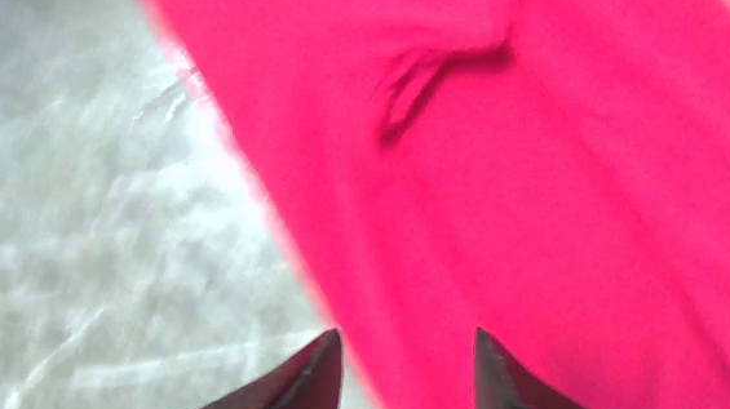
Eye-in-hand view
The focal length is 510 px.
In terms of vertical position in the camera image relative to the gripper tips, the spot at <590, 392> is further down.
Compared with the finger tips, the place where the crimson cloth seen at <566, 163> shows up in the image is higher.
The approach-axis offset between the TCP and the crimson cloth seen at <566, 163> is 0.120 meters.
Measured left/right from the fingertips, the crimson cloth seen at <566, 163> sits 0.073 meters to the right.
